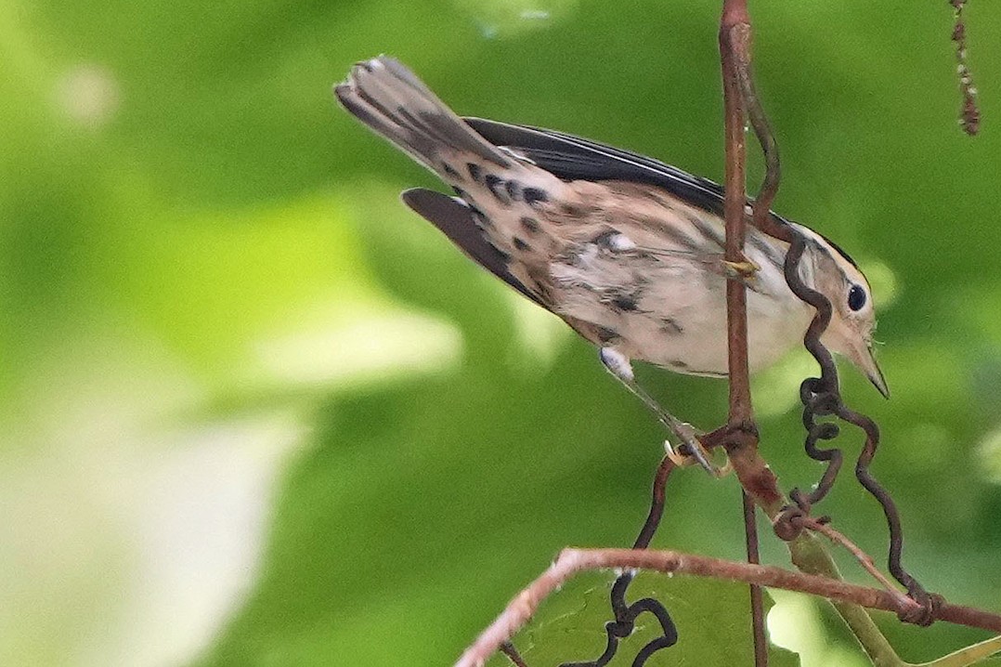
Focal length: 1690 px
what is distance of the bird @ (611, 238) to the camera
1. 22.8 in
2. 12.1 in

2

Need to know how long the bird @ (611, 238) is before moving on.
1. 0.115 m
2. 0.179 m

1

